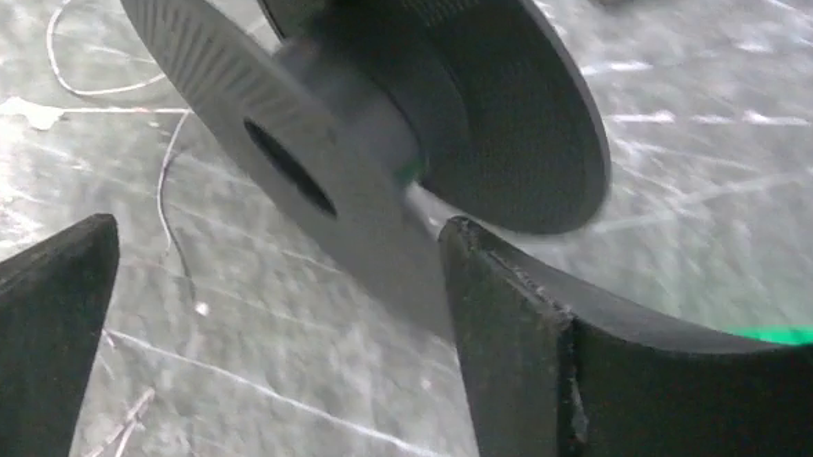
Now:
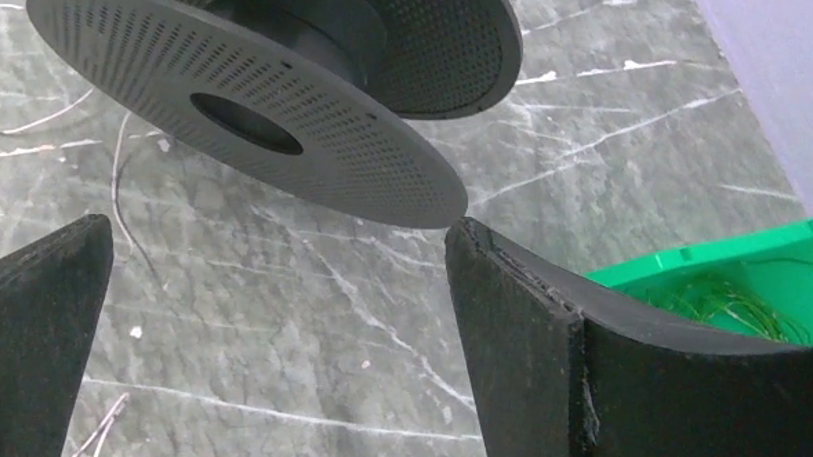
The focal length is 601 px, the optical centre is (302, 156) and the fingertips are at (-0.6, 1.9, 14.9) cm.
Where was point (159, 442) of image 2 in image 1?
[208, 422]
